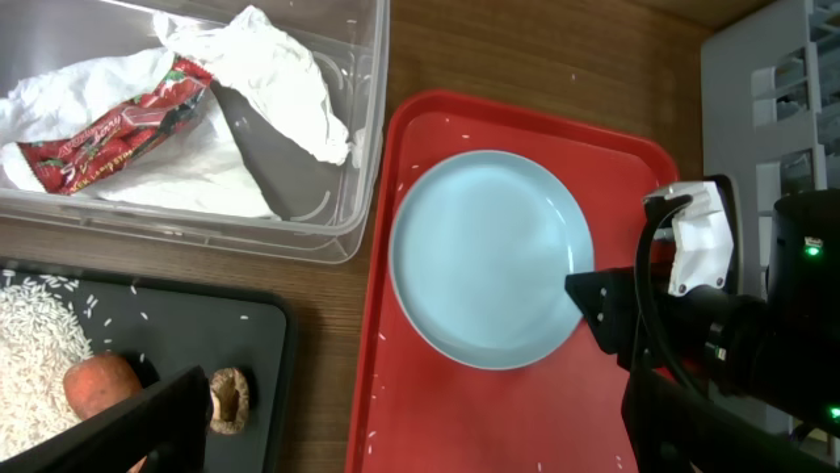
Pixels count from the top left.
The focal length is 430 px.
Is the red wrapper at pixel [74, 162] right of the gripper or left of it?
Left
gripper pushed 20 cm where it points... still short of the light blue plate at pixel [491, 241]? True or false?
True
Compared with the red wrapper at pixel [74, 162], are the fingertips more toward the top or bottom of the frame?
Bottom
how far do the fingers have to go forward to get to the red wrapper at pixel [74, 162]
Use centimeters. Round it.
About 20 cm
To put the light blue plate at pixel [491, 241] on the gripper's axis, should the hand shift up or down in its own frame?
Down
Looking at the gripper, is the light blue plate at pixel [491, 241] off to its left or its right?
Right
